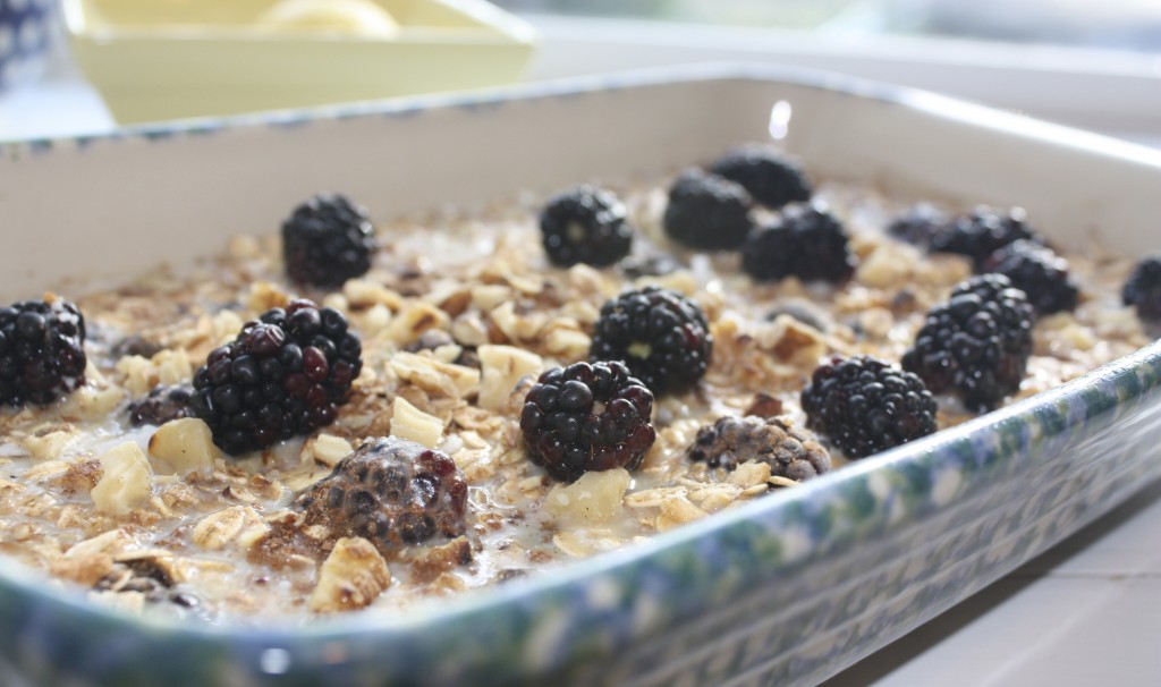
From the lens, the dark purple blackberry at x=278, y=378 is about 0.27 m away.
Straight-line distance, the chopped nut piece at x=435, y=375 to the dark purple blackberry at x=278, y=378: 0.03 m.
The breadth of the dark purple blackberry at x=278, y=378 is about 0.02 m.
